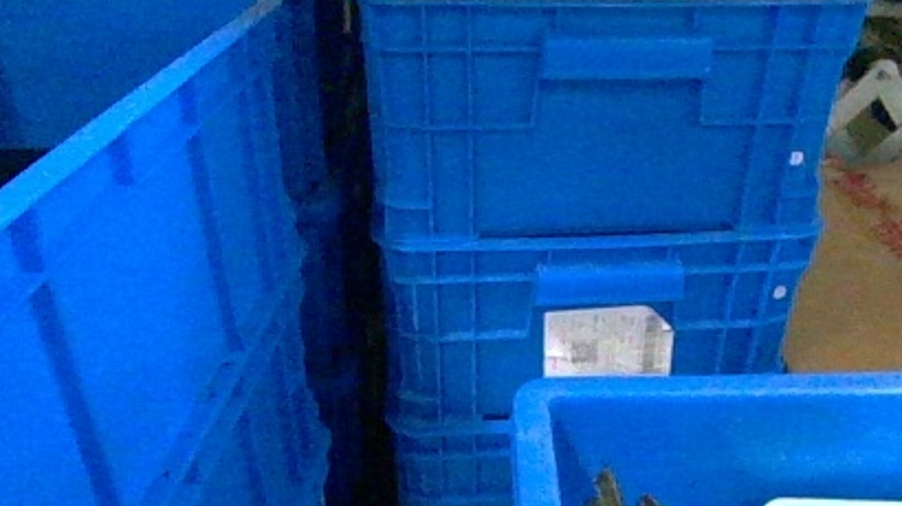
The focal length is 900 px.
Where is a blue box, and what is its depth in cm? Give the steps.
Location: (537, 115)
Endpoints: (368, 73), (841, 73)
Size in the image = 841 − 368 = 473 px
True size ≈ 29.9 cm
Depth = focal length × true size / size in the image = 900 × 29.9 / 473 = 56.9 cm
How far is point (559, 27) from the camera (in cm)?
52.6
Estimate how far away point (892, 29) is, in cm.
111.8
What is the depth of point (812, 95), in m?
0.581
